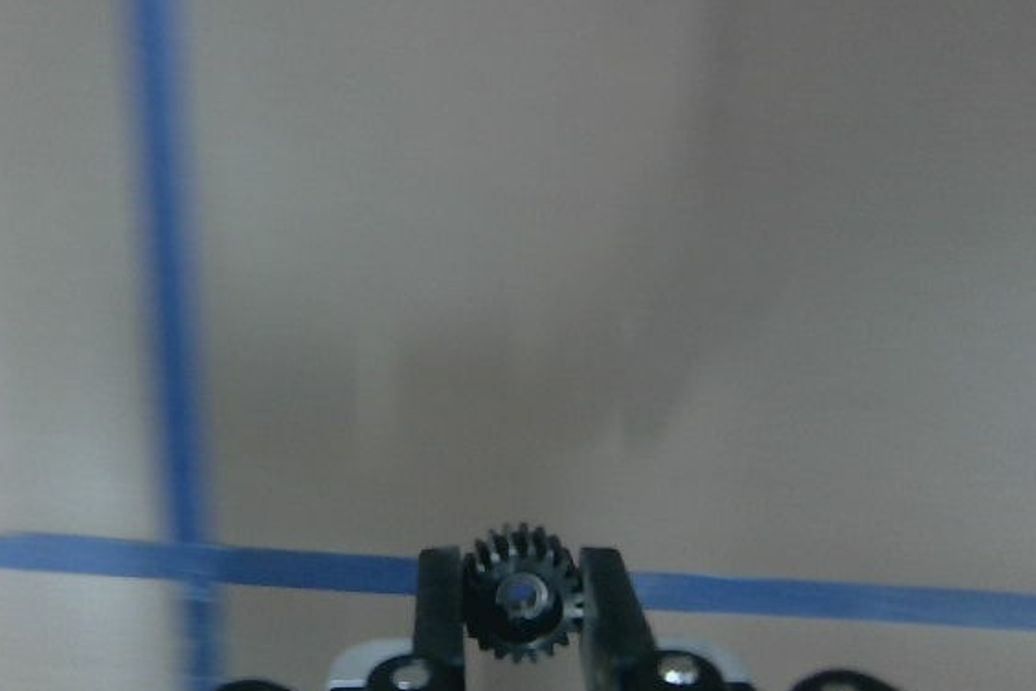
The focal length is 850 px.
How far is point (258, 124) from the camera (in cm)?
18.2
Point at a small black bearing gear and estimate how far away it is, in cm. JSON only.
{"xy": [524, 590], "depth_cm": 14.2}
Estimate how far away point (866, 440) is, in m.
0.20
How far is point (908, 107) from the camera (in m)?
0.18
